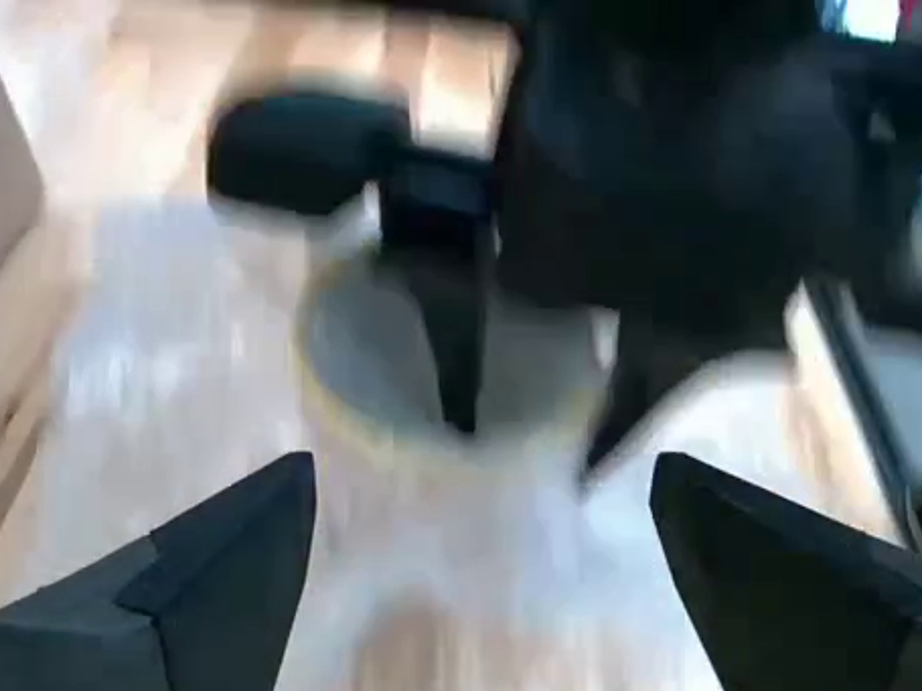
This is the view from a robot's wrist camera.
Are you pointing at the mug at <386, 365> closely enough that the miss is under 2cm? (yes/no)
no
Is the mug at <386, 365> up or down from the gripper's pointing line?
down
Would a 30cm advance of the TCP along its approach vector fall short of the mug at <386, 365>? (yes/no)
no
